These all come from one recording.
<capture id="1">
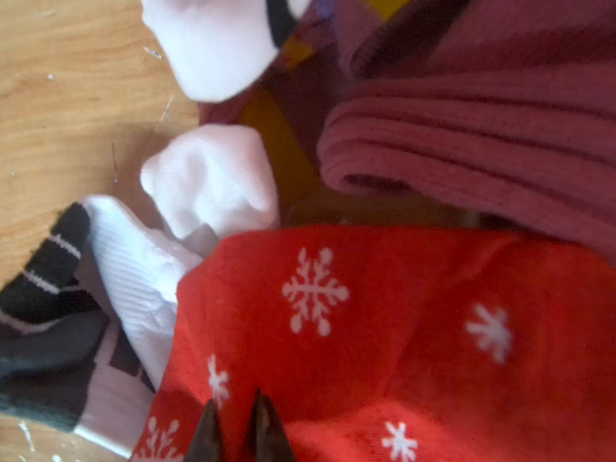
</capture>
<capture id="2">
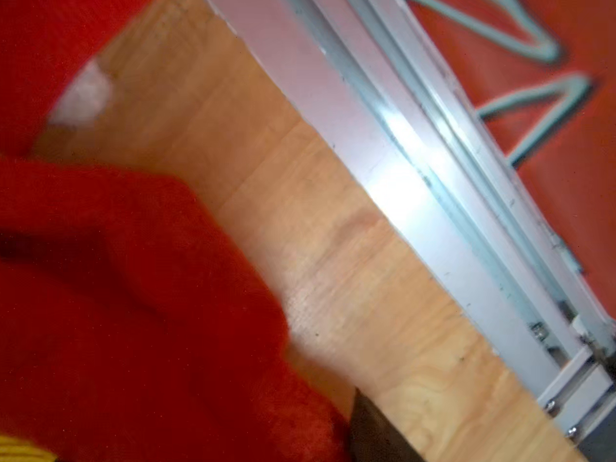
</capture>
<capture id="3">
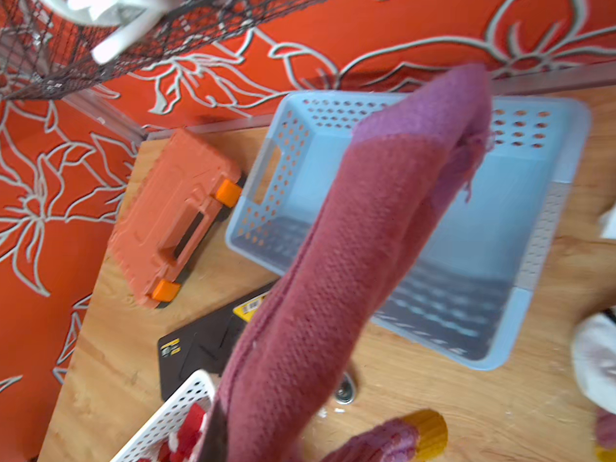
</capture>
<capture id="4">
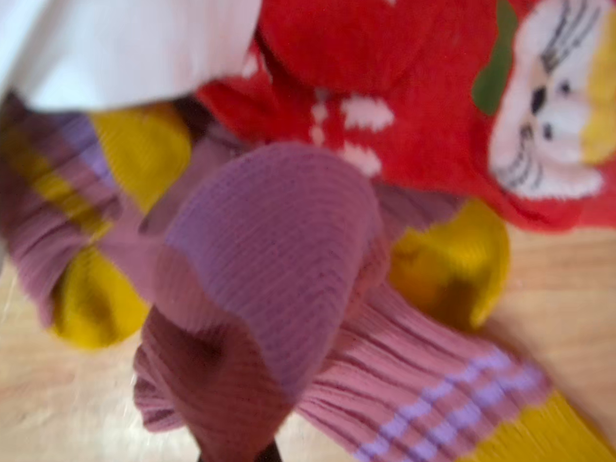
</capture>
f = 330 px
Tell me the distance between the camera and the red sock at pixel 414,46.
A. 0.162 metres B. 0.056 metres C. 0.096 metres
C. 0.096 metres

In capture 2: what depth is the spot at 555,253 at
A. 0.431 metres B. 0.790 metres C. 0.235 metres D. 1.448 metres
C. 0.235 metres

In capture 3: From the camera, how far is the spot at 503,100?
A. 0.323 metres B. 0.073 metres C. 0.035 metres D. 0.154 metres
A. 0.323 metres

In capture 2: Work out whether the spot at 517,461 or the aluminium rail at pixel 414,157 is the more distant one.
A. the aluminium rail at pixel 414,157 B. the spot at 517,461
B. the spot at 517,461

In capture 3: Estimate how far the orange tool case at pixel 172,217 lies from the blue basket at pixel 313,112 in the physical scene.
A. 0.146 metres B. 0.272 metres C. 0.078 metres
B. 0.272 metres

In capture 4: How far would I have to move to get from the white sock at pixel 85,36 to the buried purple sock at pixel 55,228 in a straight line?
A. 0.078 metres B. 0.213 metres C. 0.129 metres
A. 0.078 metres

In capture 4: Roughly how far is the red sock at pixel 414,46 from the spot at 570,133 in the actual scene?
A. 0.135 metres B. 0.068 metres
B. 0.068 metres

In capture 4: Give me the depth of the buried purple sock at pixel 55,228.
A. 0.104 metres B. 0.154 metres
A. 0.104 metres

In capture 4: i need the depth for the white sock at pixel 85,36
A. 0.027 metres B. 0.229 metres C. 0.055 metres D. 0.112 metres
C. 0.055 metres

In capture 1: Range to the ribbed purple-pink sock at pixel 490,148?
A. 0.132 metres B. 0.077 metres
B. 0.077 metres

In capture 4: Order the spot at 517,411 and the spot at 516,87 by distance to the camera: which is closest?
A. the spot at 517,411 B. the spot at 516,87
B. the spot at 516,87

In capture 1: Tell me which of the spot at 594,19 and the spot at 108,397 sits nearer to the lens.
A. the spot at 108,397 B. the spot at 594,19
B. the spot at 594,19

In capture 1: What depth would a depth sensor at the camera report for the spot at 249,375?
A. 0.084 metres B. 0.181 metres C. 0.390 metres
A. 0.084 metres

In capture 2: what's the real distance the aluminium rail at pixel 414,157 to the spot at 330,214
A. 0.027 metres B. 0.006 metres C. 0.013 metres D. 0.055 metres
D. 0.055 metres

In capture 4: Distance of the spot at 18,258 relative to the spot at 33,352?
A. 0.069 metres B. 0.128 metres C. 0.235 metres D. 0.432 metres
A. 0.069 metres

